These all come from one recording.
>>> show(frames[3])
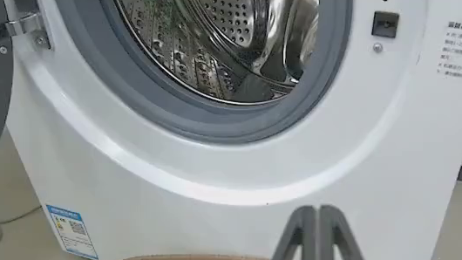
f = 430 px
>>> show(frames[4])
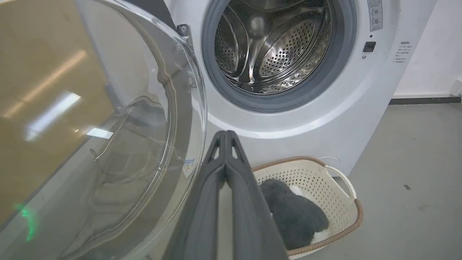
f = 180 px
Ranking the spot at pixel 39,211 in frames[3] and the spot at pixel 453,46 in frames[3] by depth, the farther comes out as the spot at pixel 39,211 in frames[3].
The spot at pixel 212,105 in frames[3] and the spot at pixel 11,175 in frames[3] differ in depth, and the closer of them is the spot at pixel 212,105 in frames[3].
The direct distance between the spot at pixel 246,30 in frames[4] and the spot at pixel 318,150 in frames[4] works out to 53.0cm.
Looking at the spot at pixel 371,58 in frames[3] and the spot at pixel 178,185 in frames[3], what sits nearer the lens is the spot at pixel 371,58 in frames[3].
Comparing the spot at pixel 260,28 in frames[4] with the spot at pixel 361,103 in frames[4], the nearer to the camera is the spot at pixel 361,103 in frames[4].
